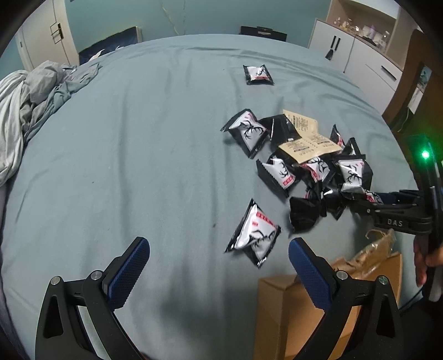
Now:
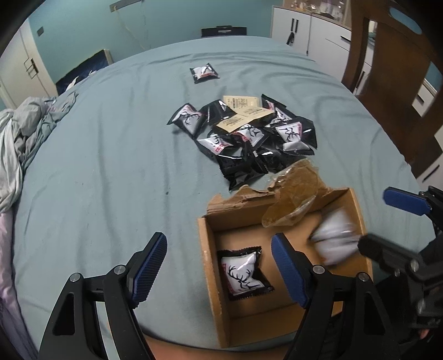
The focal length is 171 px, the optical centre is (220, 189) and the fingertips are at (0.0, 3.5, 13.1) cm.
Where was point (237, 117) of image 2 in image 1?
[304, 143]
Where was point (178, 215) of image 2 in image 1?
[226, 257]
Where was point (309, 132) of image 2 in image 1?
[367, 176]
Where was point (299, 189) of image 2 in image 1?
[374, 258]
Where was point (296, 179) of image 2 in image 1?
[377, 252]
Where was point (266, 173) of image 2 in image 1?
[325, 216]
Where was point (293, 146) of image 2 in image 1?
[352, 188]
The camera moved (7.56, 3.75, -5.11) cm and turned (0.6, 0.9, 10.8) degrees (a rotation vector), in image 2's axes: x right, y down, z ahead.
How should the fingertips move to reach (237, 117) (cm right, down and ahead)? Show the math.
Same point in image 1: (304, 143)
Lens distortion: too large to triangulate
Depth ~ 27.7 cm
Right of the camera ~ 3.1 cm
Down from the camera ~ -12.5 cm
From the fingertips = (right, down, depth) - fingertips = (3.1, -12.5, 27.7) - (0.0, 3.5, 13.1) = (3.1, -16.0, 14.6) cm
If I closed now, would that point be between the fingertips? no
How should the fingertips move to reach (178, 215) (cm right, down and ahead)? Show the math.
Same point in image 1: (226, 257)
Lens distortion: small
With the camera's turn undone = (226, 257) rotated by (-0.6, -0.9, -10.8) degrees = (236, 257)
Parallax in x = 236 - 178 = 58 px
Pixels from centre = 236 - 220 = 16 px
Depth = (focal length * move right - pixels from centre * move ahead) / parallax = (171 * 7.56 - 16 * (-5.11)) / 58 = (1292.76 - (-81.76)) / 58 = 1374.52 / 58 = 23.7 cm
Right of the camera ~ -5.9 cm
Down from the camera ~ 3.7 cm
From the fingertips = (right, down, depth) - fingertips = (-5.9, 3.7, 23.7) - (0.0, 3.5, 13.1) = (-5.9, 0.2, 10.6) cm
If I closed now, would that point be between the fingertips? no
